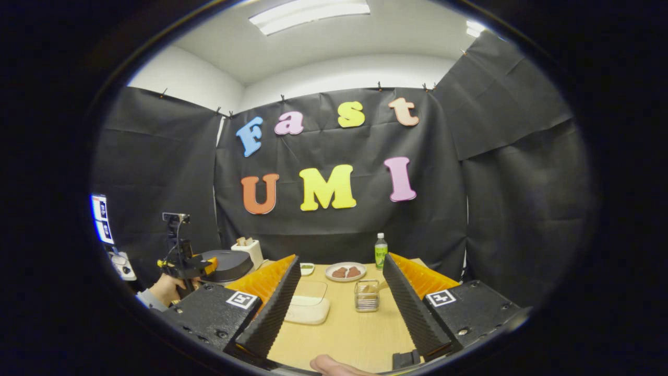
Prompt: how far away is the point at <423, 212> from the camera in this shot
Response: around 0.938 meters

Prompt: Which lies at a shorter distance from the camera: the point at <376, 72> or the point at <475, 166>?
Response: the point at <475, 166>

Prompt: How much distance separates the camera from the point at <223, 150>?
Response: around 1.137 meters

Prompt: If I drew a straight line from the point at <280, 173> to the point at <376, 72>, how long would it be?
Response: around 1.604 meters

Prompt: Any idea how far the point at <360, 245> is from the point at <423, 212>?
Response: around 0.454 meters

